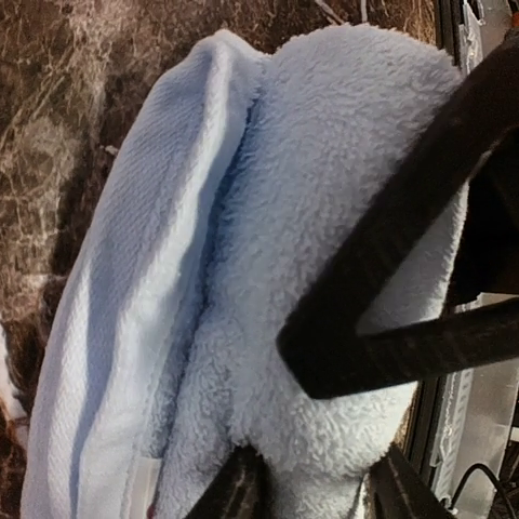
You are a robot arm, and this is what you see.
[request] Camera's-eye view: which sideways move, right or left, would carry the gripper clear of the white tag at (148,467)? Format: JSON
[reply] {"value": "right"}
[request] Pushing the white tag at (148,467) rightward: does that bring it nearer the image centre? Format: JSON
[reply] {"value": "yes"}
